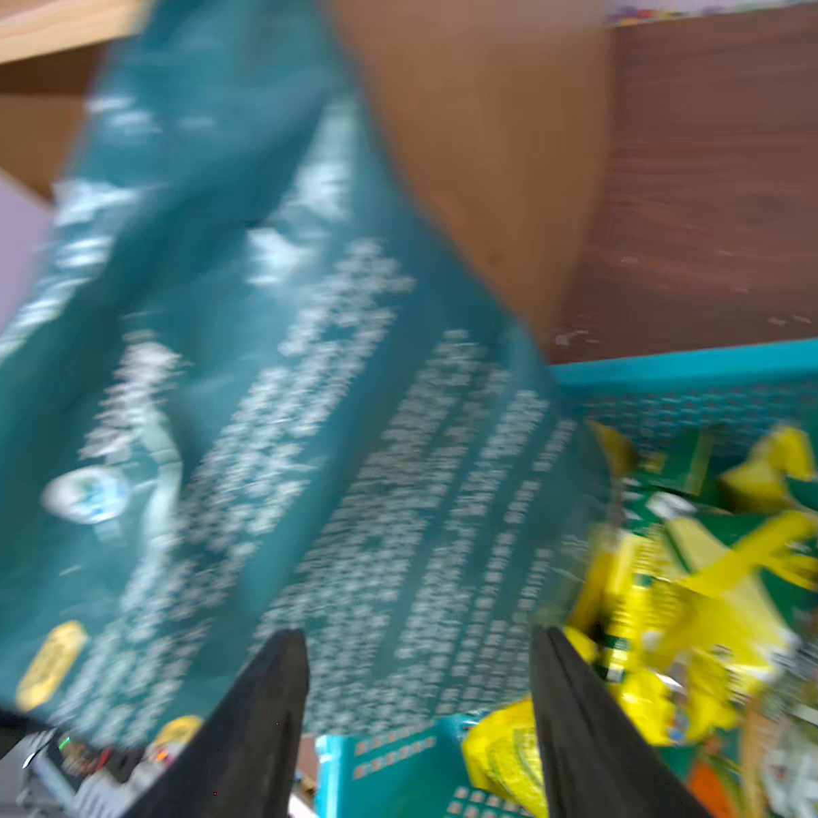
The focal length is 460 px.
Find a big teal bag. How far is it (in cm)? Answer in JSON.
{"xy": [265, 433], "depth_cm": 14.0}
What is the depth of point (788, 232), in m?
0.350
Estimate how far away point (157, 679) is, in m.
0.147
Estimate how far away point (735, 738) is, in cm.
19.8
